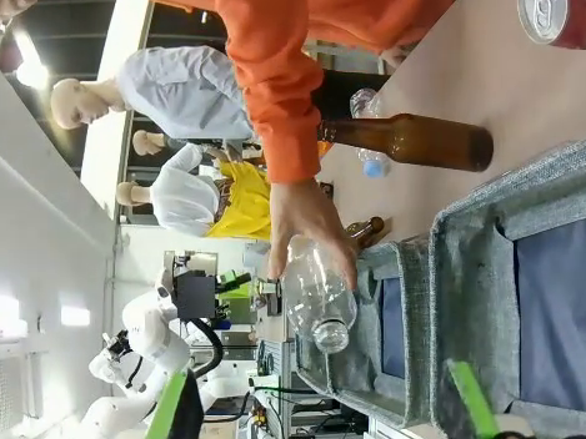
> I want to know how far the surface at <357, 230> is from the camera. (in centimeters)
79.0 centimeters
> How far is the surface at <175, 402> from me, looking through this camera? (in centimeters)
12.0 centimeters
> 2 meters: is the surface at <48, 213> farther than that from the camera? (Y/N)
Y
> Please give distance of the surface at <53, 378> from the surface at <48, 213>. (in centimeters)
136.4 centimeters
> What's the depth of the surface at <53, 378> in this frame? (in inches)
126.0 inches
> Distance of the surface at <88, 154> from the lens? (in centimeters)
521.5 centimeters
